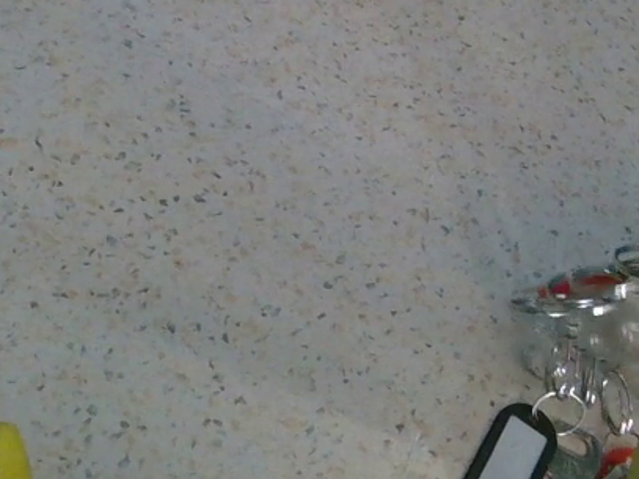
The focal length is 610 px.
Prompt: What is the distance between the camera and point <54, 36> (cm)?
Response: 22.1 centimetres.

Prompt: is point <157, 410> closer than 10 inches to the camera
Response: Yes.

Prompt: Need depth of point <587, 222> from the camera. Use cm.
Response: Roughly 26.2 centimetres from the viewpoint.

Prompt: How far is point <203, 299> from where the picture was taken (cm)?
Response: It's roughly 19.8 centimetres from the lens.

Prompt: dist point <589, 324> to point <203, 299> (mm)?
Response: The distance is about 129 millimetres.

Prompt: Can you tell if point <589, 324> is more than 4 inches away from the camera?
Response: Yes.

